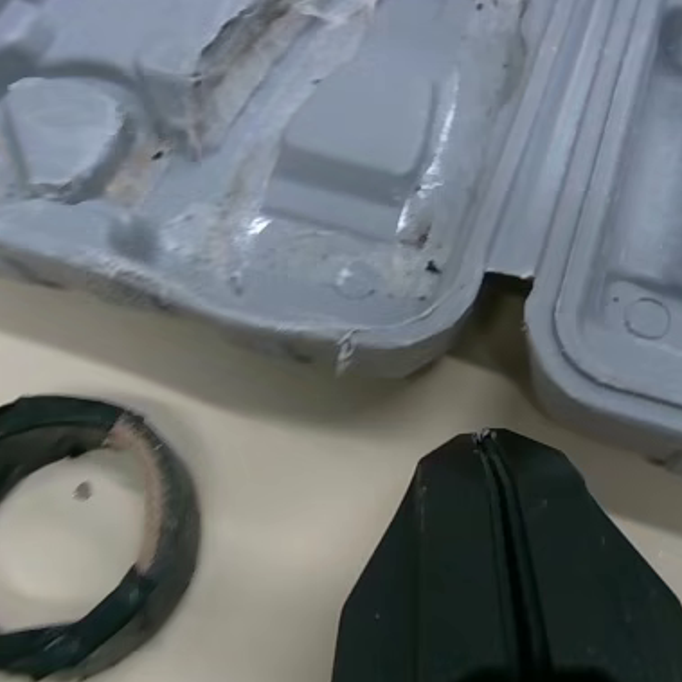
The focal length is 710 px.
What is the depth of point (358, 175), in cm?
13.0
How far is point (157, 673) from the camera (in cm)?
10.2
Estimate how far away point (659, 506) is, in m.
0.103
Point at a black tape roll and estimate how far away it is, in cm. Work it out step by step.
Location: (26, 436)
Endpoints: (19, 674), (80, 400)
Apparent span = sqrt((80 - 19)^2 + (674 - 400)^2) = 281 px
True span: about 4.2 cm
Distance = focal length * true span / apparent span = 710 * 4.2 / 281 = 10.6 cm
